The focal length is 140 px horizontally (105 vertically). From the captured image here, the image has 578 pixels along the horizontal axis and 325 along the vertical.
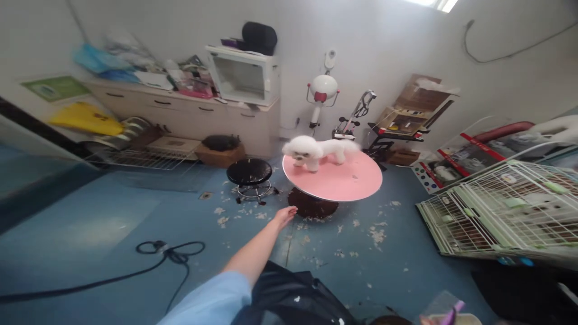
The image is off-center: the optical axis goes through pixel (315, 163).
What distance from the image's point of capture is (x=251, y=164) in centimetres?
124.8

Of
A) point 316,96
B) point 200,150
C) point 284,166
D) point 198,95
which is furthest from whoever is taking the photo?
point 200,150

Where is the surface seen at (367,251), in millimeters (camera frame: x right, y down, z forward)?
(474, 1062, 1301)

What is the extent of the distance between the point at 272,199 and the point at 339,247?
2.882 ft

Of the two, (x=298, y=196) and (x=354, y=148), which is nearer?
(x=354, y=148)

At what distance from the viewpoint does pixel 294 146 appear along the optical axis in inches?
27.57

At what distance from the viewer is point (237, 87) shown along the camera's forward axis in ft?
4.427

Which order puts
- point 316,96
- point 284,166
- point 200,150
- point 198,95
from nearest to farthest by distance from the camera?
1. point 284,166
2. point 316,96
3. point 198,95
4. point 200,150

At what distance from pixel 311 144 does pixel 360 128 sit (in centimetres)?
159.5

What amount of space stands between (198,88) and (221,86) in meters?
0.199

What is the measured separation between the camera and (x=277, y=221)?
1.700ft

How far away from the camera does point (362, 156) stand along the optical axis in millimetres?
1099

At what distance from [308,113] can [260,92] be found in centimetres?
75.8

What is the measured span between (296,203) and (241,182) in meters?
0.678

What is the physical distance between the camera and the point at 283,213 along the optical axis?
22.38 inches

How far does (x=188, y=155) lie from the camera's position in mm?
1513

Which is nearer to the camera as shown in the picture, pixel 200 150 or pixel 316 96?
pixel 316 96

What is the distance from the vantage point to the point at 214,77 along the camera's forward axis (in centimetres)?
124.9

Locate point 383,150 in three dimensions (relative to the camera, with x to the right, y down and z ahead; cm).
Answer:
(104.7, -27.4, 219.0)

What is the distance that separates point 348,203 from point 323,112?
1.496 metres

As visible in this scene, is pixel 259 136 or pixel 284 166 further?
pixel 259 136

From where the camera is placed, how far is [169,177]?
149.5 centimetres

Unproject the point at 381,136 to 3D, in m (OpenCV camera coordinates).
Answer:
(0.758, -0.413, 1.632)
